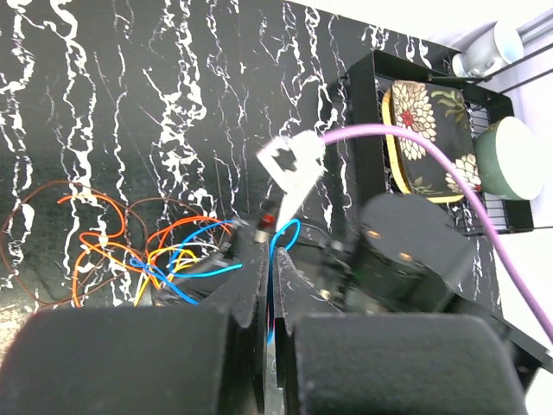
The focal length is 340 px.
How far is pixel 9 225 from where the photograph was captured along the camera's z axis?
336 mm

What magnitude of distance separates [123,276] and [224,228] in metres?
0.129

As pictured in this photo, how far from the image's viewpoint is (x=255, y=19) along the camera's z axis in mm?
498

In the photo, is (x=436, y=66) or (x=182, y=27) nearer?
(x=182, y=27)

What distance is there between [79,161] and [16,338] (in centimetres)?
39.7

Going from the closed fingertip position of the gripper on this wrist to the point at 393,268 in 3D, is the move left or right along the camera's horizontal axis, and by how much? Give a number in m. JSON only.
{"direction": "right", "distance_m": 0.069}

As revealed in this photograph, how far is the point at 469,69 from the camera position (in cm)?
68.0

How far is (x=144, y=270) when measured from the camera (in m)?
0.384

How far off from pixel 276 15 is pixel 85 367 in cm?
57.8

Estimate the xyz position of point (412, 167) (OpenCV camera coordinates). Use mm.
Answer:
(217, -70, 541)

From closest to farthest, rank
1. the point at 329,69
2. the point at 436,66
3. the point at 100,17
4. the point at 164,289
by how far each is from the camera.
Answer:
the point at 164,289 → the point at 100,17 → the point at 329,69 → the point at 436,66

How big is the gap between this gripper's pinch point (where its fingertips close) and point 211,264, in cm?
13.2

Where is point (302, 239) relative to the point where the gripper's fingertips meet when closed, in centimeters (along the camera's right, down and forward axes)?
(2.2, 0.3, 11.9)

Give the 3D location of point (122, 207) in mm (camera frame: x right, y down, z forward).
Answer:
(-178, -4, 384)

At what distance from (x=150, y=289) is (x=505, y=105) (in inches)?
29.48

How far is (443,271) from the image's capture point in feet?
0.598

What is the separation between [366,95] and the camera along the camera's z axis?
50.1 centimetres

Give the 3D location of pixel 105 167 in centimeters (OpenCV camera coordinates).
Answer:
(-19.6, -5.0, 38.3)

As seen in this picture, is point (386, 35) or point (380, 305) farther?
point (386, 35)

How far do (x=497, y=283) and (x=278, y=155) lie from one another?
0.612m

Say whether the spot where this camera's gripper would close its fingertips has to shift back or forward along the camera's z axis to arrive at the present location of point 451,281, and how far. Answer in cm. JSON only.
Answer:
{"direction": "forward", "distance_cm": 3.3}

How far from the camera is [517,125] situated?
0.605 metres

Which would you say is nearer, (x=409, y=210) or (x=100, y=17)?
(x=409, y=210)

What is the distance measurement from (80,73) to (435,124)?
54.0 centimetres

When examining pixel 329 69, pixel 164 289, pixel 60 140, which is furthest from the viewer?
pixel 329 69

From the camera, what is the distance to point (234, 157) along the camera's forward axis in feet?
1.485

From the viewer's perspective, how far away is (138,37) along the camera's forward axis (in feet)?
1.376
